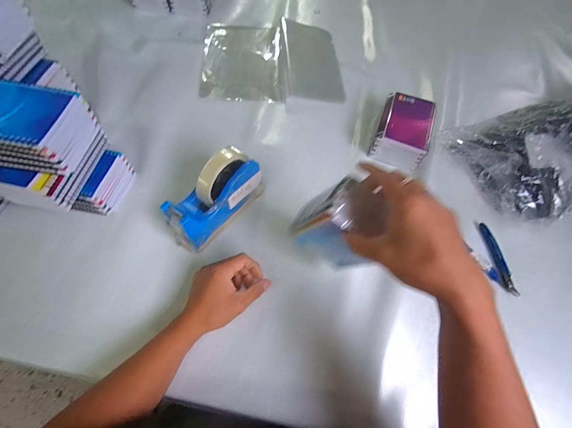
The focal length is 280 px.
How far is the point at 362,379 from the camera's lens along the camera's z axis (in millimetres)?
354

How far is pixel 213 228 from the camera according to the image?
0.426m

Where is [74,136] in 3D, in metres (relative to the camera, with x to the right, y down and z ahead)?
(-0.261, -0.095, 0.340)

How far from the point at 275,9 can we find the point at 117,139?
583mm

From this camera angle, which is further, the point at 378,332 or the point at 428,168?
the point at 428,168

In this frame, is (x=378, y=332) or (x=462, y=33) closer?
(x=378, y=332)

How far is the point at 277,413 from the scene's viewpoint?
13.32 inches

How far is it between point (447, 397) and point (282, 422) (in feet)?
0.651

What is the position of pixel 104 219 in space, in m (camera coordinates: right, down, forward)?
(-0.288, 0.009, 0.437)

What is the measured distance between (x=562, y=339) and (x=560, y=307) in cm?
4.9

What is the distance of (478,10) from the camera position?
0.900m

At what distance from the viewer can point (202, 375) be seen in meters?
0.352

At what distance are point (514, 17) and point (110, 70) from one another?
1160 millimetres

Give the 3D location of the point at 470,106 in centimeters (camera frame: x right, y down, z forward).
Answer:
(43.7, -25.6, 65.4)

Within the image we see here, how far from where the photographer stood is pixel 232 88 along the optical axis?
0.591m

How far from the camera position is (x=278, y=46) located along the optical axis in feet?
2.166

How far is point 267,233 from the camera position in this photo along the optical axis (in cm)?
44.8

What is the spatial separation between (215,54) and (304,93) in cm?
22.8

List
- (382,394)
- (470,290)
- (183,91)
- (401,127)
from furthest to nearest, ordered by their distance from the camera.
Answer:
1. (183,91)
2. (401,127)
3. (382,394)
4. (470,290)

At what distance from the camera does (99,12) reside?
678mm

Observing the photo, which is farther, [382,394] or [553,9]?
[553,9]

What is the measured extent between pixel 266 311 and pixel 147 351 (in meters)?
0.152

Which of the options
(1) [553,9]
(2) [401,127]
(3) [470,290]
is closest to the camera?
(3) [470,290]
